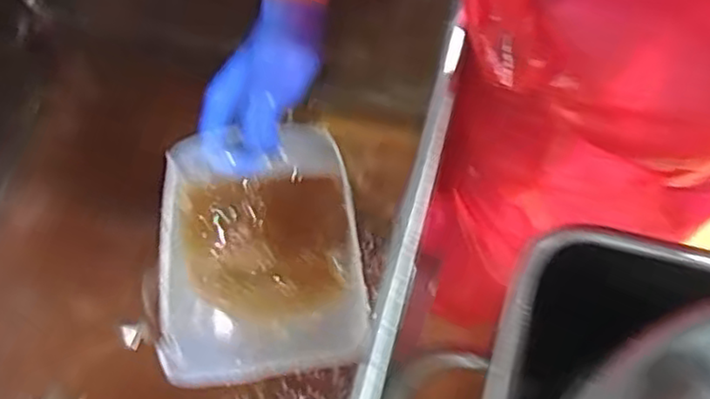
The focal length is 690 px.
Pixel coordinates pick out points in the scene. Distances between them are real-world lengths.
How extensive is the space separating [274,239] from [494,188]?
0.28 meters

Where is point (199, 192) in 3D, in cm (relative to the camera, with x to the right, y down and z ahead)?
(-12.9, -0.5, 57.2)

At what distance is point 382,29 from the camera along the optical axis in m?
1.05

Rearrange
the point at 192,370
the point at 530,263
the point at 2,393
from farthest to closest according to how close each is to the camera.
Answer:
the point at 2,393, the point at 530,263, the point at 192,370

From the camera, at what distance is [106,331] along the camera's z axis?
1030mm

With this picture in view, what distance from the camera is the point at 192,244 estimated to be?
1.884 ft

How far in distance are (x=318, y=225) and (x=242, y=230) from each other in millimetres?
66

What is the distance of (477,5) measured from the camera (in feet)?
1.87

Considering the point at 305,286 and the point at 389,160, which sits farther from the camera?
the point at 389,160

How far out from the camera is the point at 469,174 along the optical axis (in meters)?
0.76

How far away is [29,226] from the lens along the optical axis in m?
1.07

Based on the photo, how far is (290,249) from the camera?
58.5cm

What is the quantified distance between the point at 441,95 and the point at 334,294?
19.0 cm

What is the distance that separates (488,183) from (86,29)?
73.6cm

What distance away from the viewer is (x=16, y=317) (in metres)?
1.04

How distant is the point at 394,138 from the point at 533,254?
532 mm

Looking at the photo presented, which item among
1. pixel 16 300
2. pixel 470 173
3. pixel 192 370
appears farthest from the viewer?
pixel 16 300

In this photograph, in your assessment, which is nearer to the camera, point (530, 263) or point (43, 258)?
point (530, 263)

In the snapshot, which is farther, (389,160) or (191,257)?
(389,160)

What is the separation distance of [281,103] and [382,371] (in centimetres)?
21.6

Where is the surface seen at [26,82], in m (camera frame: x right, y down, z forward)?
(-0.489, -0.175, 1.031)

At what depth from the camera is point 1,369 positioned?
983mm

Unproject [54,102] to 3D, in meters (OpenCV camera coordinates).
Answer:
(-0.475, -0.154, 1.093)
